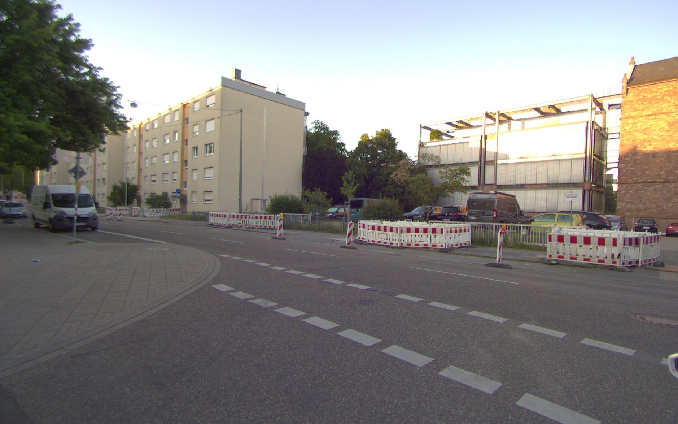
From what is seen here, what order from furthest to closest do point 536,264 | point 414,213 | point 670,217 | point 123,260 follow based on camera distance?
point 670,217 → point 414,213 → point 536,264 → point 123,260

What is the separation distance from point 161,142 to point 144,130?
809cm

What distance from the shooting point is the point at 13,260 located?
7.94 m

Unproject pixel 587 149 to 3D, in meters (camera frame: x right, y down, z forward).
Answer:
(32.51, -7.90, 46.45)

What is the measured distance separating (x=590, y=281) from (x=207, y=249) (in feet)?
34.5

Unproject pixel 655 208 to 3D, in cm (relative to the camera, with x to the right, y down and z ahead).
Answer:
(3700, -43, 4133)

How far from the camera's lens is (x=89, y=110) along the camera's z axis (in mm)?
17054

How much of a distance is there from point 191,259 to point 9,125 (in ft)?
33.4

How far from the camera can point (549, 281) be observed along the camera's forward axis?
7851mm

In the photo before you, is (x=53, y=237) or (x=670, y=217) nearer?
(x=53, y=237)

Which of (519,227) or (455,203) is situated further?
(455,203)

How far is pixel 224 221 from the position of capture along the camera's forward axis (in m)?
28.9

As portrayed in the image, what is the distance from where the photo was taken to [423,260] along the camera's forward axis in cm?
1090

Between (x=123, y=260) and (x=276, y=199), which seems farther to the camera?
(x=276, y=199)

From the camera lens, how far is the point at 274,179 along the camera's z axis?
46.7 m

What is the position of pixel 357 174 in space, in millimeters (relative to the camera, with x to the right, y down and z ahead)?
(2962, -5776, 56642)

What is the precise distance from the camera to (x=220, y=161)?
4130 centimetres

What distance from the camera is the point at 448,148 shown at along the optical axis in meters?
59.9

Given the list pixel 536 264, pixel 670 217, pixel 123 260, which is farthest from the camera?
pixel 670 217

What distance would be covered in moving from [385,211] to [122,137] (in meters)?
62.4

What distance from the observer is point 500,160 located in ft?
177

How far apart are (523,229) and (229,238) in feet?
49.3

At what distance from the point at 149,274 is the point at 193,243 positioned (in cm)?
605
